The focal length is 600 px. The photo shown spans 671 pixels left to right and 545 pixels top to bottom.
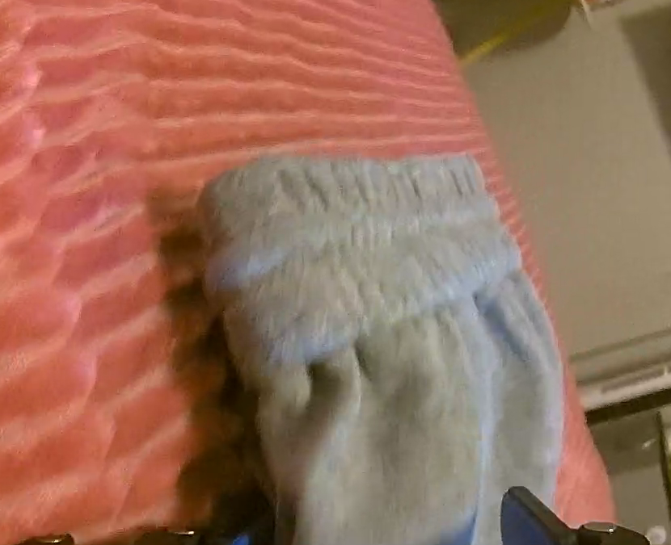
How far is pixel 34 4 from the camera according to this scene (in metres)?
0.135

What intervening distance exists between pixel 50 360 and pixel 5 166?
1.70 inches

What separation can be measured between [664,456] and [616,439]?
203 mm

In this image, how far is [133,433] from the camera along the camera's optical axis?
12.8 centimetres

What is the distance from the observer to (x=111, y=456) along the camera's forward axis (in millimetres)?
121

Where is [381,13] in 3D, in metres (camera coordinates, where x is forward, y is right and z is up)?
(0.401, 0.029, 0.184)

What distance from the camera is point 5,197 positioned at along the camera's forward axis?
11.5cm

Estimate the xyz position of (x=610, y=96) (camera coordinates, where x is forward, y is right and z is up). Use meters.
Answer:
(1.729, 0.850, 0.584)

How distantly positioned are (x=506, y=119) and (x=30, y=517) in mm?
1955

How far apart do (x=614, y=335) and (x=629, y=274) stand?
20.2cm

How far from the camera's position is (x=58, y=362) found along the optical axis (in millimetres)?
117

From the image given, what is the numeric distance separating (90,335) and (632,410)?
1647 mm

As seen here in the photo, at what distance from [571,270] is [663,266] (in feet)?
0.989

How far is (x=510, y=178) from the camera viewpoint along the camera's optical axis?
188.8 centimetres

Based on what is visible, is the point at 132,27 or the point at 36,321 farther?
the point at 132,27

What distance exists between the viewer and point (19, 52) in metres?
0.128

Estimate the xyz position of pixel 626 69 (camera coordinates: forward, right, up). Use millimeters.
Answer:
(1697, 899, 675)

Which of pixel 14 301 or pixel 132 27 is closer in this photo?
pixel 14 301

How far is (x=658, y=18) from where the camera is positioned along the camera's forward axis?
1.628 m

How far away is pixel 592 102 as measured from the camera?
1757 mm

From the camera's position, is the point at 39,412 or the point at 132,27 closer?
the point at 39,412
